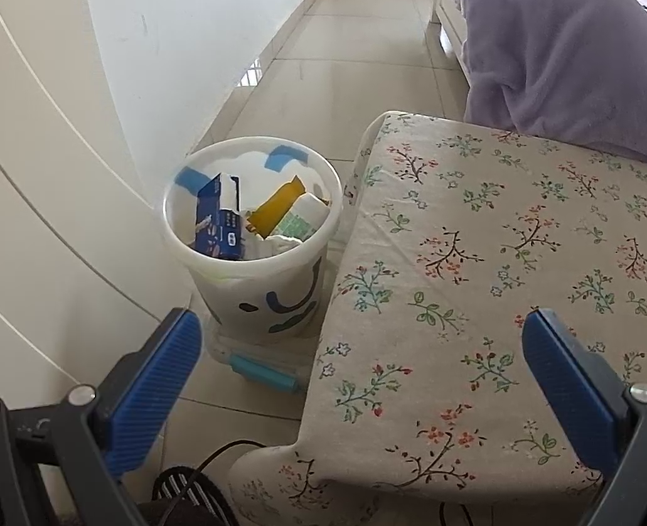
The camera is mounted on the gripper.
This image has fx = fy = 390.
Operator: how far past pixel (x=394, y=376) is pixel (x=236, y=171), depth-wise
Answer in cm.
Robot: 20.0 centimetres
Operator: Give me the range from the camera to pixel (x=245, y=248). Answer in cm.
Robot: 39.0 centimetres
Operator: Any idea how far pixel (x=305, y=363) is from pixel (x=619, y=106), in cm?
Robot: 50.0 centimetres
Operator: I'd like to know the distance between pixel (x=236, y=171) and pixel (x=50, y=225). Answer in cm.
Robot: 23.1 centimetres
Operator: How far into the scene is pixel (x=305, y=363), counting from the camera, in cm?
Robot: 45.9 centimetres
